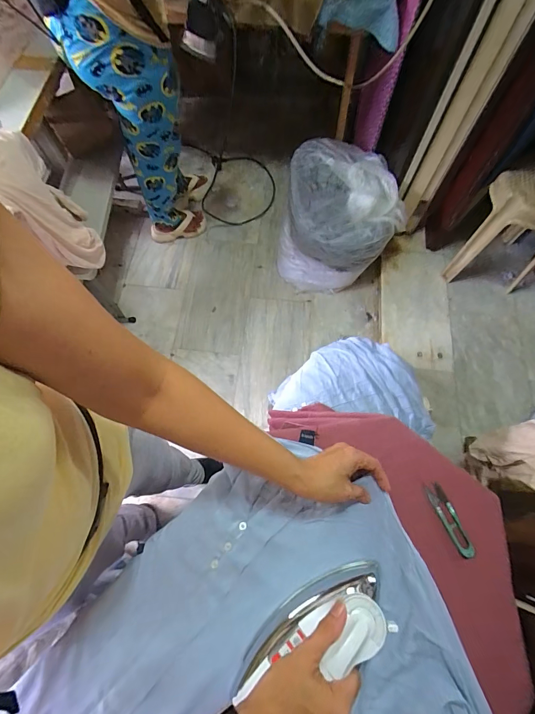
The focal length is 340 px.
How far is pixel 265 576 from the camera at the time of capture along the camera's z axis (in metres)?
0.47

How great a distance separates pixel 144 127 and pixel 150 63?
0.637 ft

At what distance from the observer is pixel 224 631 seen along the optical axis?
0.44 m

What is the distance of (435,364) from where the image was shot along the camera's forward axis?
142.2 centimetres

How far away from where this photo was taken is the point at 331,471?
1.434 feet

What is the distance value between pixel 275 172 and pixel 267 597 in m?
1.77

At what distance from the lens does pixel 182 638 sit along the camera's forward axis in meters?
0.44

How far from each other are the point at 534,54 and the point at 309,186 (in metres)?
0.74

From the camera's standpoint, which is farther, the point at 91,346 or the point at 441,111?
the point at 441,111

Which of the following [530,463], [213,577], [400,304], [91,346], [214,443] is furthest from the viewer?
[400,304]

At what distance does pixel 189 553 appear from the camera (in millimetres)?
483

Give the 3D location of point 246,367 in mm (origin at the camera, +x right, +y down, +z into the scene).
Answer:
(-90, 44, 1481)

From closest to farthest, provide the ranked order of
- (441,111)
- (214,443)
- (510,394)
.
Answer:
(214,443), (441,111), (510,394)

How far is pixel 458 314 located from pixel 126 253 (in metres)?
1.58

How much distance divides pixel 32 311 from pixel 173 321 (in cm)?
137.0

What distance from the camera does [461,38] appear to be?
1.04 metres

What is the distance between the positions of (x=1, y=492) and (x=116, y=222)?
171.8 cm

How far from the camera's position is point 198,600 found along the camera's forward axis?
1.504 feet

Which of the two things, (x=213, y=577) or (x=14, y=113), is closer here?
(x=213, y=577)

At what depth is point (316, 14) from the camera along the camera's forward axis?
46.46 inches

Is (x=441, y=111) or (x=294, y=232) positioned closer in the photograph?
(x=441, y=111)

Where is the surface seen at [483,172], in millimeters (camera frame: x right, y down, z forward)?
(851, -726, 1346)

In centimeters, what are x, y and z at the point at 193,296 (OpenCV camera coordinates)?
(-34.3, -28.2, 159.3)
